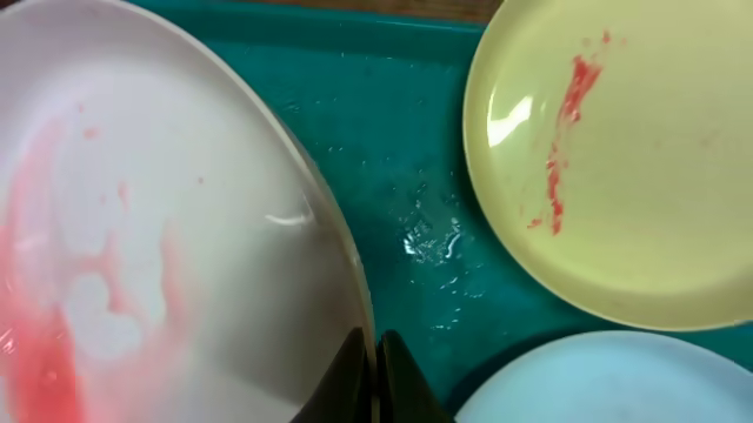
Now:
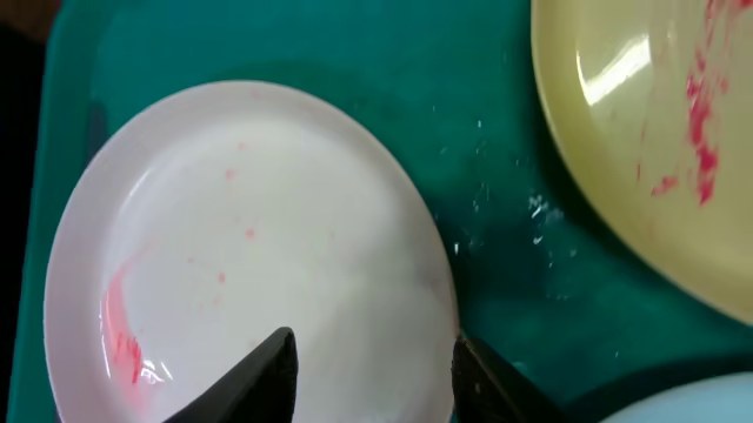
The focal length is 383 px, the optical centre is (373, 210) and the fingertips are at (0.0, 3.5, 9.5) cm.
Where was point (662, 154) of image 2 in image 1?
[534, 202]
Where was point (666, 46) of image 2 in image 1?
[537, 137]
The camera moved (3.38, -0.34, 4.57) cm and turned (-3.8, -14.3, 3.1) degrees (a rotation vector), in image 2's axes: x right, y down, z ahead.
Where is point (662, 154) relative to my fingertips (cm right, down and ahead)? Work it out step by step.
Same point in image 1: (534, 202)
Lens distortion: small
Corrected for the turn = (534, 202) rotated by (3.8, 14.3, -3.1) degrees = (662, 160)
Disparity in y = 160 - 154 = 6 px, too small to triangulate
Depth ≈ 12.0 cm
Right of the camera ≈ 9.2 cm
Down from the camera ≈ -1.8 cm
From the fingertips = (right, down, depth) - fingertips = (9.2, -1.8, 12.0) - (0.0, 3.5, 9.5) = (9.2, -5.3, 2.5) cm
If I closed now, would that point be between the fingertips? no
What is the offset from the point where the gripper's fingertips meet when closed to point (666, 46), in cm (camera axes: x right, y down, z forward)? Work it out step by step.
Same point in image 1: (537, 137)
Lens distortion: small
Corrected for the turn = (537, 137) rotated by (3.8, 14.3, -3.1) degrees = (665, 83)
Disparity in y = 83 - 46 = 37 px
Pixels from centre = 83 - 210 = -127 px
Depth = (focal length × move down - pixels from centre × move ahead) / disparity = (383 × (-0.34) - (-127) × 4.57) / 37 = (-130.22 - (-580.39)) / 37 = 450.17 / 37 = 12.2 cm
Right of the camera ≈ 9.5 cm
Down from the camera ≈ -5.3 cm
From the fingertips = (right, down, depth) - fingertips = (9.5, -5.3, 12.2) - (0.0, 3.5, 9.5) = (9.5, -8.8, 2.7) cm
If I closed now, would that point be between the fingertips? no
